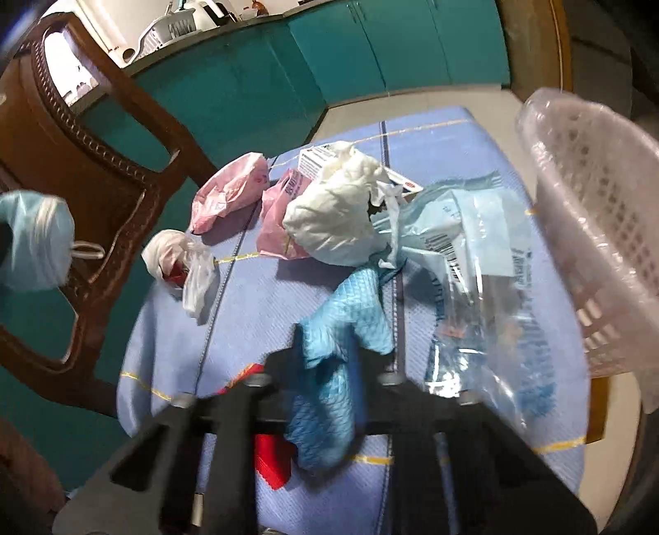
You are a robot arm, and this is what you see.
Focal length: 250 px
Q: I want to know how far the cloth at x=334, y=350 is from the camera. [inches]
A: 4.6 in
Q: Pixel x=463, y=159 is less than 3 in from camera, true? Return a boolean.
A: false
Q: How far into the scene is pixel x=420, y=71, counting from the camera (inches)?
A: 44.2 in
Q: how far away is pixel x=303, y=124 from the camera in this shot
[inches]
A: 47.8 in
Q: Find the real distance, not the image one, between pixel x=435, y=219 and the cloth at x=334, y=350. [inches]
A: 3.1 in
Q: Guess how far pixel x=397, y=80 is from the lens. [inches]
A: 47.9 in
